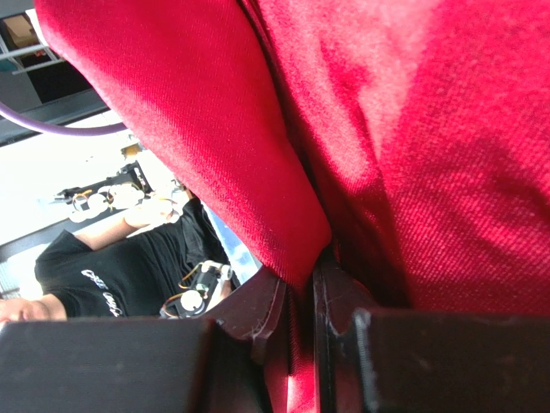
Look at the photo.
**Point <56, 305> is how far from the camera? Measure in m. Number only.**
0.826

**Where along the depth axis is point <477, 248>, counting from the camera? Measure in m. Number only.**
0.080

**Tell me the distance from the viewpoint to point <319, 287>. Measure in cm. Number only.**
9.4

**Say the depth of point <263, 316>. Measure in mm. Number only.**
76

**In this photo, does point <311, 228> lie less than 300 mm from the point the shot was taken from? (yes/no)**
yes

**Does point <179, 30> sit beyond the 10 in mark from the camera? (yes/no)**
no

